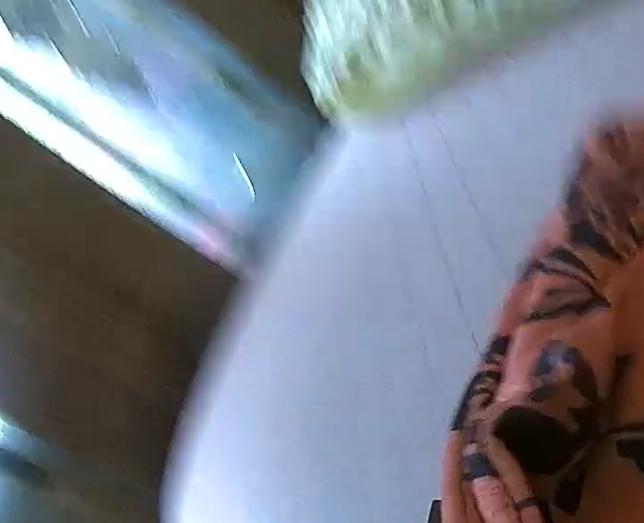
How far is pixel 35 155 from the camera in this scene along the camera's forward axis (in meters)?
0.910

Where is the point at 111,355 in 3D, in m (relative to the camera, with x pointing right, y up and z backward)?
(-0.405, -0.156, -0.986)

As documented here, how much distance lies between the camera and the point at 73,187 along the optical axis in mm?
951

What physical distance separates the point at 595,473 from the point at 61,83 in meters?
1.087

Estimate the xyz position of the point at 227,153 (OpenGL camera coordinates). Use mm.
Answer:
(-201, 224, -1130)

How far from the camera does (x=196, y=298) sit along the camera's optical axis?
3.575ft

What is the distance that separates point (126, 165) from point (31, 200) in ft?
0.661

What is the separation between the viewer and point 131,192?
103.7cm

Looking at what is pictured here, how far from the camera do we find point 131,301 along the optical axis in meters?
1.011

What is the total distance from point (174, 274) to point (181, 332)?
0.112m

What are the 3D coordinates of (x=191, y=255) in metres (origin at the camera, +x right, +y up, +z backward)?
(-0.262, 0.018, -1.085)

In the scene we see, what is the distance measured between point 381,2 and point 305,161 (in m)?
0.733

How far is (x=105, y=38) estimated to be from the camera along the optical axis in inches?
38.31

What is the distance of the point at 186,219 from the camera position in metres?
1.096

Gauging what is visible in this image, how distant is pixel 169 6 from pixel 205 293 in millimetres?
588

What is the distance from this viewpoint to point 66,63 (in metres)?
0.945

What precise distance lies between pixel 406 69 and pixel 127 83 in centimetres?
69.9

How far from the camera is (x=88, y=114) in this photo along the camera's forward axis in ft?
3.221
